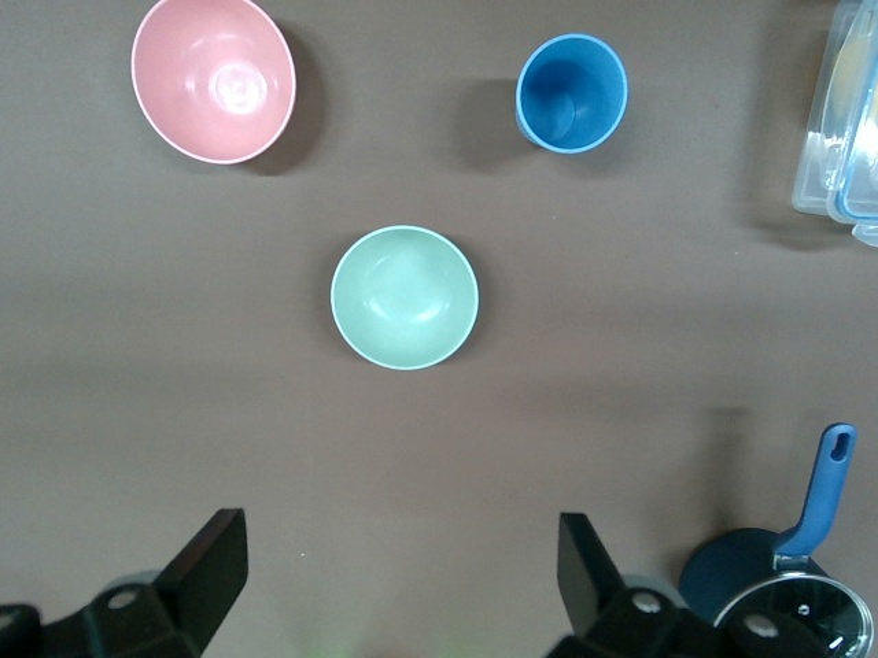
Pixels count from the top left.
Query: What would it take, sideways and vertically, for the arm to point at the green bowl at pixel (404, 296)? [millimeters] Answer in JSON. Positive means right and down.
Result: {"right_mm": -24, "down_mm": -51}
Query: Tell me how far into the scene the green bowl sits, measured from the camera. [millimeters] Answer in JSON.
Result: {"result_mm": 532}
